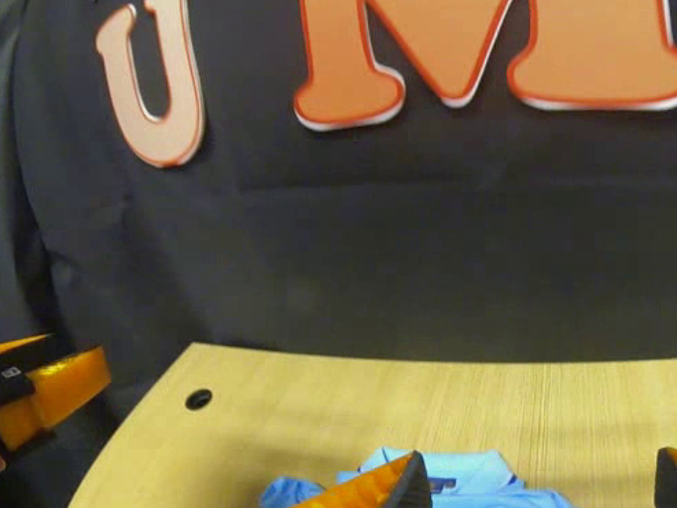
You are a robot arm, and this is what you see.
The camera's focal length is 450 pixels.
- farther from viewpoint point (563,290) vs point (241,459): Point (241,459).
- distance camera to the wooden table near (598,413): 41 cm.
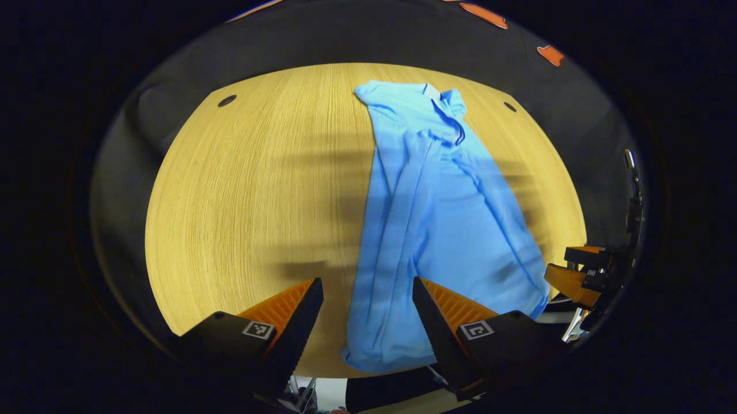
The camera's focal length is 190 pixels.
- distance camera to point (300,280): 19 cm.
